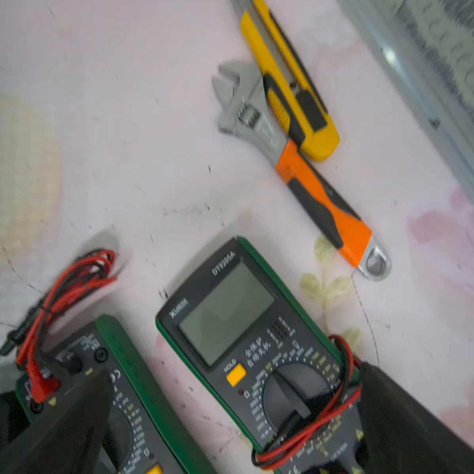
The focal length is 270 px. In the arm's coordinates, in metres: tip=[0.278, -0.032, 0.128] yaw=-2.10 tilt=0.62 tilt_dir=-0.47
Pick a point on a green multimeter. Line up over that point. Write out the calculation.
Green multimeter: at (225, 316)
Going straight down, the gripper lands at: (237, 329)
Gap right in the picture ≈ -0.009 m
Gap up in the picture ≈ 0.009 m
Picture right, in the arm's axes = (cos(yaw), sin(yaw)) = (cos(-2.10), sin(-2.10)) = (-0.505, -0.863)
Picture up, in the arm's axes = (-sin(yaw), cos(yaw)) = (0.863, -0.505)
Move = gap right · picture right + gap up · picture up = -0.009 · (-0.505, -0.863) + 0.009 · (0.863, -0.505) = (0.012, 0.003) m
Target = tip + move = (0.278, -0.032) + (0.012, 0.003) = (0.290, -0.029) m
Distance to move = √(0.012² + 0.003²) = 0.012 m
Lined up already (within 0.02 m)? 0.012 < 0.02, so yes
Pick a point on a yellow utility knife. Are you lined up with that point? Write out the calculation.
Yellow utility knife: at (290, 81)
Going straight down, the gripper lands at: (237, 329)
Gap right in the picture ≈ 0.041 m
Gap up in the picture ≈ 0.177 m
Picture right, in the arm's axes = (cos(yaw), sin(yaw)) = (cos(-2.10), sin(-2.10)) = (-0.505, -0.863)
Picture up, in the arm's axes = (-sin(yaw), cos(yaw)) = (0.863, -0.505)
Move = gap right · picture right + gap up · picture up = 0.041 · (-0.505, -0.863) + 0.177 · (0.863, -0.505) = (0.132, -0.125) m
Target = tip + move = (0.278, -0.032) + (0.132, -0.125) = (0.410, -0.157) m
Distance to move = √(0.132² + (-0.125)²) = 0.182 m
Lined up (within 0.02 m)? 0.182 ≥ 0.02, so no
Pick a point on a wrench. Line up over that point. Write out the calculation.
Wrench: at (306, 172)
Going straight down, the gripper lands at: (237, 329)
Gap right in the picture ≈ 0.053 m
Gap up in the picture ≈ 0.107 m
Picture right, in the arm's axes = (cos(yaw), sin(yaw)) = (cos(-2.10), sin(-2.10)) = (-0.505, -0.863)
Picture up, in the arm's axes = (-sin(yaw), cos(yaw)) = (0.863, -0.505)
Move = gap right · picture right + gap up · picture up = 0.053 · (-0.505, -0.863) + 0.107 · (0.863, -0.505) = (0.066, -0.100) m
Target = tip + move = (0.278, -0.032) + (0.066, -0.100) = (0.344, -0.132) m
Distance to move = √(0.066² + (-0.100)²) = 0.120 m
Lined up already (within 0.02 m)? 0.120 ≥ 0.02, so no
